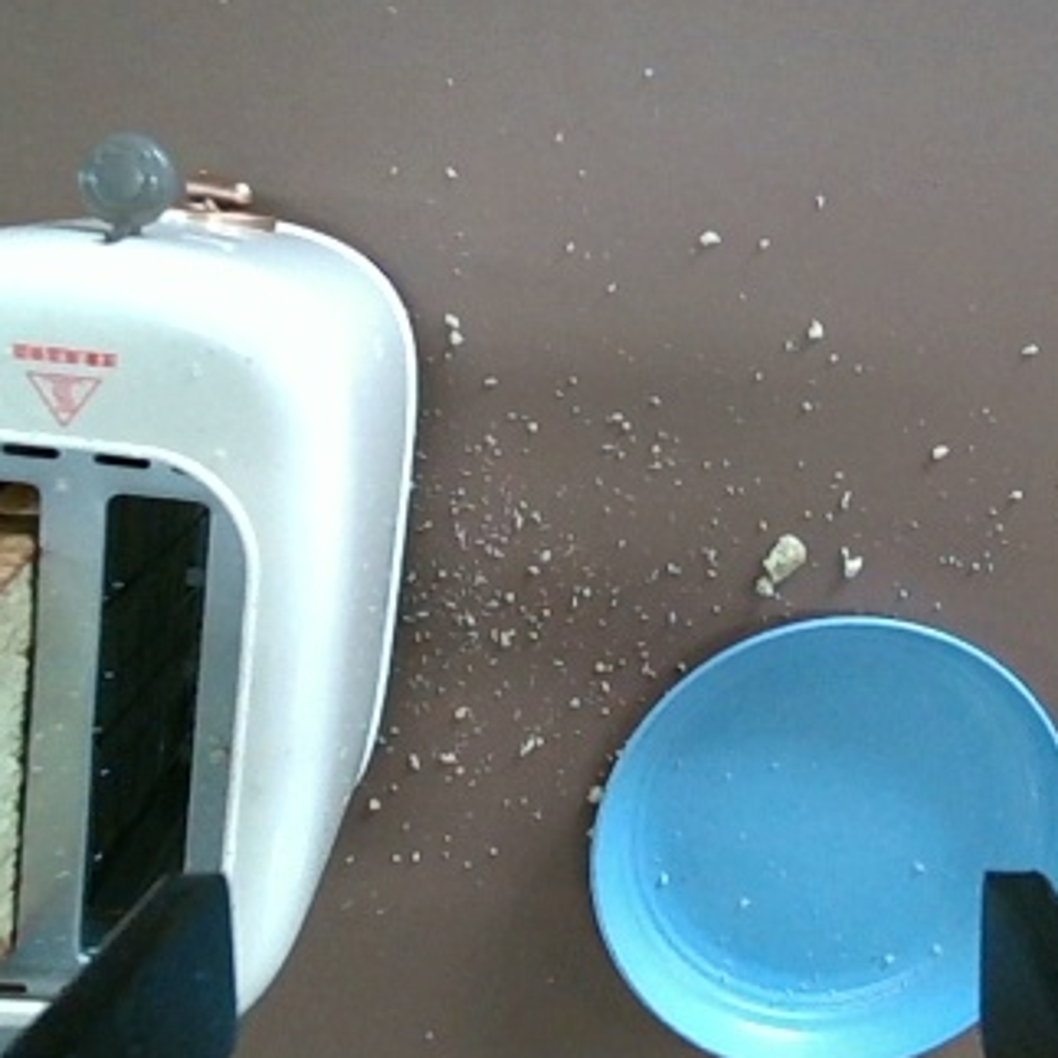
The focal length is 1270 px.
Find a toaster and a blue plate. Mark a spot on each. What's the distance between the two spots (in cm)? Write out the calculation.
Toaster: at (191, 371), depth: about 30.7 cm
Blue plate: at (817, 800), depth: about 51.8 cm
Difference across the image: about 24.0 cm
Depth difference = 51.8 - 30.7 = 21.1 cm
Straight-line distance = sqrt(difference across the image^2 + depth difference^2) = sqrt(24.0^2 + 21.1^2) = 32.0 cm
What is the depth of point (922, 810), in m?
0.523
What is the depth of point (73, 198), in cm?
45.0
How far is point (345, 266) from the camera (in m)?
0.417
